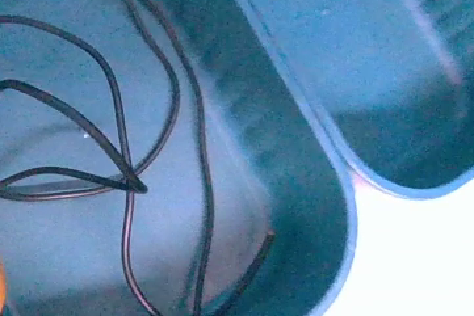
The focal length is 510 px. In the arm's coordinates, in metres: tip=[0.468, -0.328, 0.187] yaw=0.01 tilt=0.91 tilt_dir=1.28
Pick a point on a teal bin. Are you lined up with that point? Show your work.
Teal bin: pixel (349, 25)
Where the gripper would land if lowered straight down: (127, 282)
Gap right in the picture ≈ 0.128 m
Gap up in the picture ≈ 0.158 m
Picture right, in the arm's axes = (cos(yaw), sin(yaw)) = (cos(0.01), sin(0.01)) = (1.000, 0.010)
Picture up, in the arm's axes = (-sin(yaw), cos(yaw)) = (-0.010, 1.000)
Move = gap right · picture right + gap up · picture up = 0.128 · (1.000, 0.010) + 0.158 · (-0.010, 1.000) = (0.126, 0.159) m
Goal = tip + move = (0.468, -0.328) + (0.126, 0.159) = (0.594, -0.169) m
Length of the move = √(0.126² + 0.159²) = 0.203 m
Lined up (within 0.02 m)? 0.203 ≥ 0.02, so no
